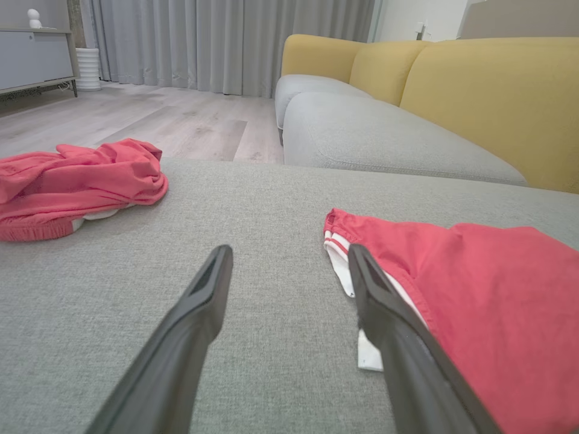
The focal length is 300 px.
Camera distance of the point at (246, 157), in centimeters?
162.2 centimetres

Compute the depth of the point at (180, 213) in camera coordinates. I need it in centimeters.
28.8 centimetres

Compared with the point at (62, 262), is the point at (257, 207) farther from the camera? Reply YES or NO.
YES

What is the distance between the camera and the point at (80, 28), in centimeters?
263.5 centimetres

ok so the point at (121, 270) and the point at (288, 225), which one is further away from the camera in this shot
The point at (288, 225)

What is the distance between the point at (121, 270) and the point at (80, 28), measured point to point, in centimeters?
346.6 centimetres

Estimate the distance that separates the point at (257, 207) and the point at (180, 213). I need it in centimeters.
7.7 centimetres

